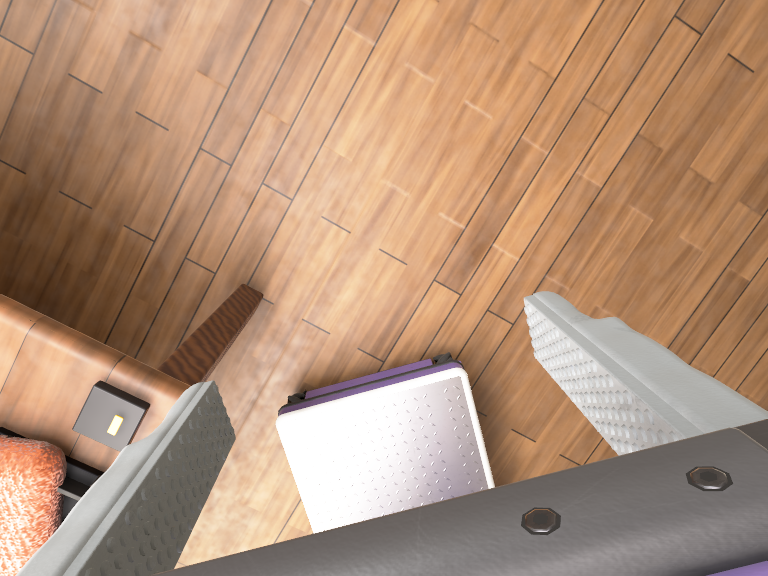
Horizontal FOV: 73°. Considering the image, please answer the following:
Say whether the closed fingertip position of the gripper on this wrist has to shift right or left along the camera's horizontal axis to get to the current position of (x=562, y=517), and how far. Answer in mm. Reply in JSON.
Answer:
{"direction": "right", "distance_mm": 24}

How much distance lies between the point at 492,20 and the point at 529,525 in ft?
4.800

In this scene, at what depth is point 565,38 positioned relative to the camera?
1334 mm

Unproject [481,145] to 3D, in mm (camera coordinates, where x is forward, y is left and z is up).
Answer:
(1387, -261, 381)

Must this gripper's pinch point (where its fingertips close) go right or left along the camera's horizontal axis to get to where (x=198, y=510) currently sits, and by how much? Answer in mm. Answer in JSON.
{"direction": "left", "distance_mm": 50}

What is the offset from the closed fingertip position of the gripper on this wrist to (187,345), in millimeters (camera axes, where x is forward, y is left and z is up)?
(770, 359, -77)

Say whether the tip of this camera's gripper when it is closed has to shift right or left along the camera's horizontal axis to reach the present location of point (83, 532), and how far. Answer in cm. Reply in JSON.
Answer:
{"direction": "left", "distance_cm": 6.0}

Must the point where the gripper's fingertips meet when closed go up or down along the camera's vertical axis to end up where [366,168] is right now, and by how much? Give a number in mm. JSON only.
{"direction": "up", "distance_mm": 349}

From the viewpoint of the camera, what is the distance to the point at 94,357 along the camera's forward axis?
0.724m

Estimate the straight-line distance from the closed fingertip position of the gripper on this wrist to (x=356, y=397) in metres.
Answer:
1.184

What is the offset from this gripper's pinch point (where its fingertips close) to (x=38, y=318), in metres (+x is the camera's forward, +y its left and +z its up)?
(0.539, 0.479, -0.014)

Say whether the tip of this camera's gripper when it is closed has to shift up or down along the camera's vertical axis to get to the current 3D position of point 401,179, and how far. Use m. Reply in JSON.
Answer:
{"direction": "up", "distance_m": 0.321}

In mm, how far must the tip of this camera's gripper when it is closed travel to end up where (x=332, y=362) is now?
1348

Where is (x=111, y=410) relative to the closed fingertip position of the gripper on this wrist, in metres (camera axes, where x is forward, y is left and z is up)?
(0.533, 0.374, -0.141)

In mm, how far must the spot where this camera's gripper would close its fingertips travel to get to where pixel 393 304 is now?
1295

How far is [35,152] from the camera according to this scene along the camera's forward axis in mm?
1341

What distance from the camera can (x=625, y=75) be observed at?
136.2 cm

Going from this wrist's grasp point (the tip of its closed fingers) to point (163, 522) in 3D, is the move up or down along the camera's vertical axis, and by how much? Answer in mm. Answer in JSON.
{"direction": "down", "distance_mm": 29}

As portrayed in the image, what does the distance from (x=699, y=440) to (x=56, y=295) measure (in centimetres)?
165.6

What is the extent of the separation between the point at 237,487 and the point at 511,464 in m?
0.849
